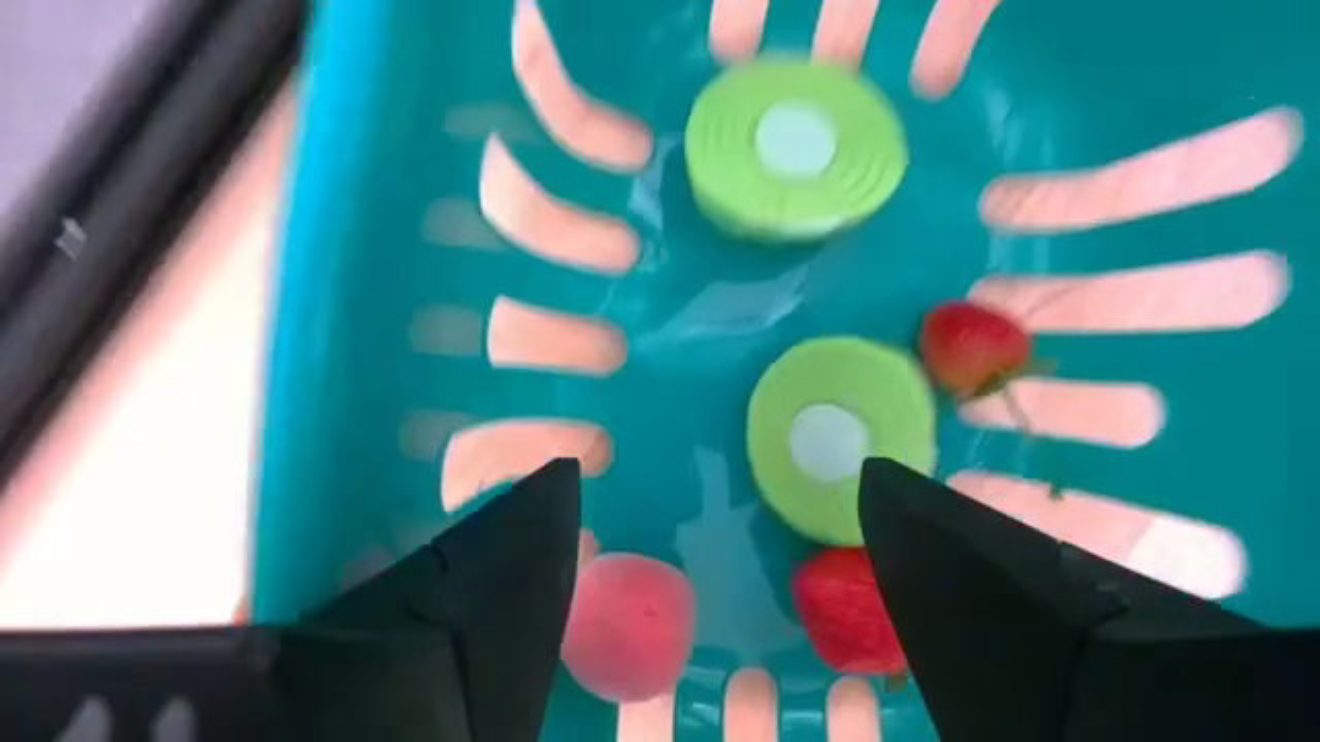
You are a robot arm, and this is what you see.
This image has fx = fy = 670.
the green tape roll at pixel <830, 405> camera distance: 15 cm
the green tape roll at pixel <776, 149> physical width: 5 cm
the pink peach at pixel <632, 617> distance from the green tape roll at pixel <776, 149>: 11 cm
